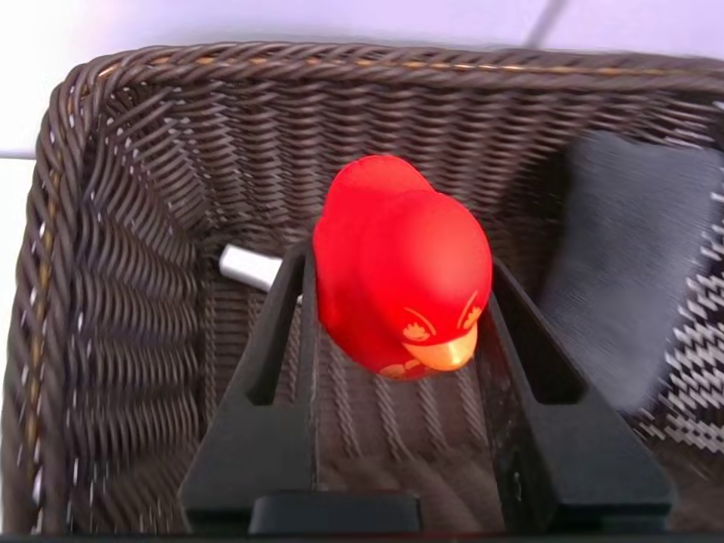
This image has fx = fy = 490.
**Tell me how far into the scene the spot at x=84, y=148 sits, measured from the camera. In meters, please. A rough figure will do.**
Maybe 0.17m.

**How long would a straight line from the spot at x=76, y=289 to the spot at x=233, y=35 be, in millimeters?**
Around 118mm, point to point.

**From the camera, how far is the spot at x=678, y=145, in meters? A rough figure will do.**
About 0.22m.

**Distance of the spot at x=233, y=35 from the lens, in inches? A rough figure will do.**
Approximately 8in.

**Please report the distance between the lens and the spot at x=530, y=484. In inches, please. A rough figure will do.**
It's about 3in away.

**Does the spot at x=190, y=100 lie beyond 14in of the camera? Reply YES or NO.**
NO.

